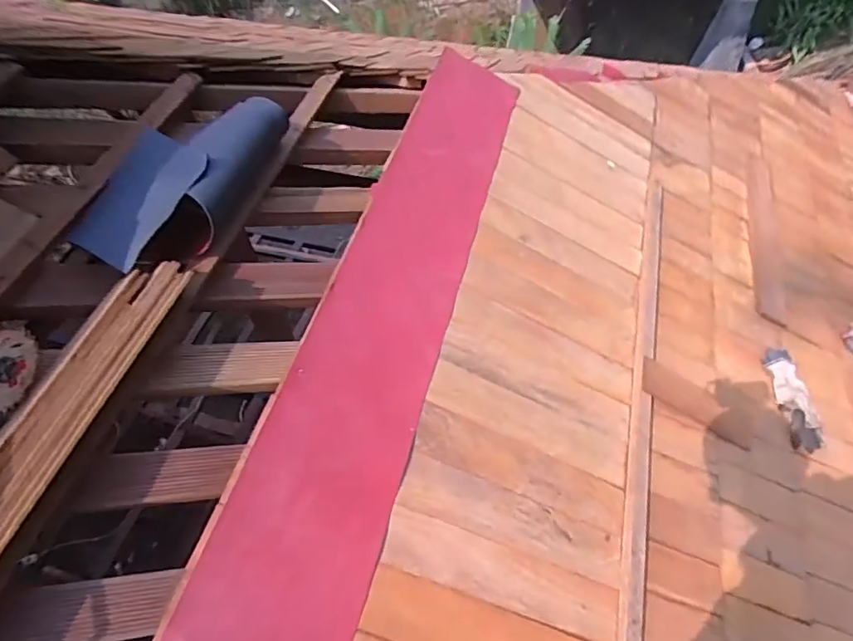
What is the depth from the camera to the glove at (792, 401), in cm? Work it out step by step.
Edge pixels: (773, 348), (813, 453)
Physical span across the line of sight ≈ 23.8 cm
Span in the image = sqrt((813 - 773)^2 + (453 - 348)^2) = 112 px
Focal length ≈ 520 px
Depth = focal length * physical span / span in the image = 520 * 23.8 / 112 = 110.5 cm
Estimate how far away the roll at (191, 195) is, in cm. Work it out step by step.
Edge pixels: (255, 96), (124, 274)
Physical span across the line of sight ≈ 33.2 cm
Span in the image = sqrt((255 - 124)^2 + (274 - 96)^2) = 221 px
Depth = focal length * physical span / span in the image = 520 * 33.2 / 221 = 78.1 cm
